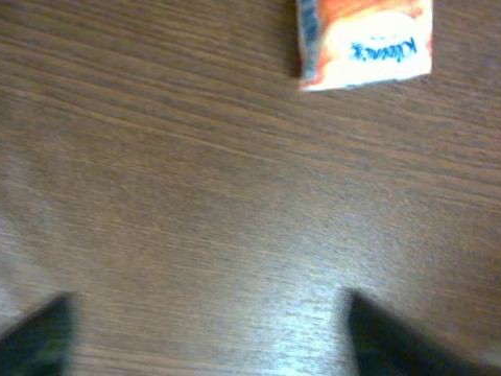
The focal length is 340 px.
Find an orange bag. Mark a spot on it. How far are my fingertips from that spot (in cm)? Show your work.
Where the fingertips would meet: pixel (208, 308), depth: about 9.5 cm
Orange bag: pixel (364, 37), depth: about 13.9 cm
Forward = object depth - fingertip depth = 13.9 - 9.5 = 4.4 cm
Right of the fingertips: about 6.4 cm
Down from the fingertips: about -9.6 cm
Straight-line distance = sqrt(forward^2 + right^2 + down^2) = sqrt(4.4^2 + 6.4^2 + (-9.6)^2) = 12.3 cm
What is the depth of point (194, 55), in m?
0.172
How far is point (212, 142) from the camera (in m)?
0.182
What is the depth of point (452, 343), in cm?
21.6
